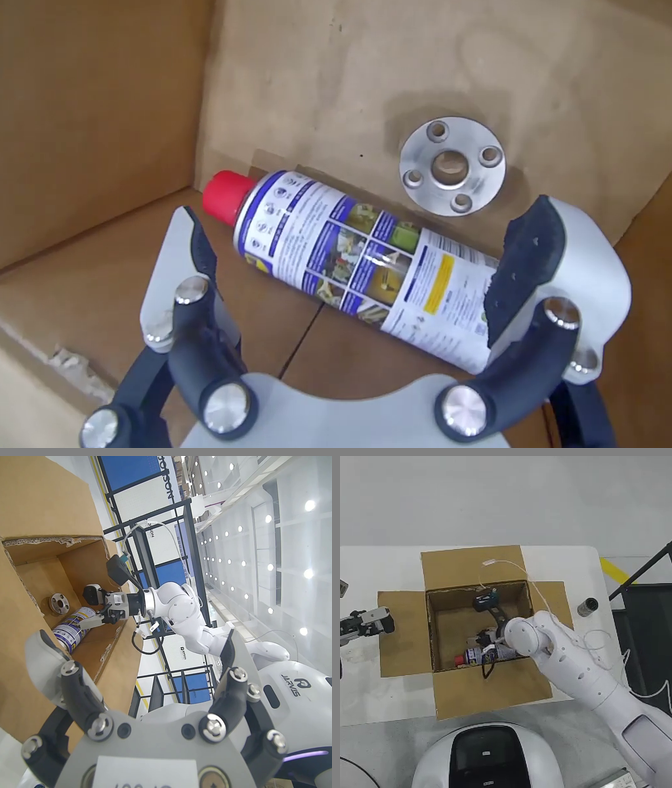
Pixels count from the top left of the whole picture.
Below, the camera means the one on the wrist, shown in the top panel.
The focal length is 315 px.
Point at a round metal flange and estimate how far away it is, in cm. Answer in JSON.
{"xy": [453, 165], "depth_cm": 17.1}
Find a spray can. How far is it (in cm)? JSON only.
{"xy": [359, 259], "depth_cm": 16.1}
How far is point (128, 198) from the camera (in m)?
0.202
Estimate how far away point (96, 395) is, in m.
0.116
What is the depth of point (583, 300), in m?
0.072
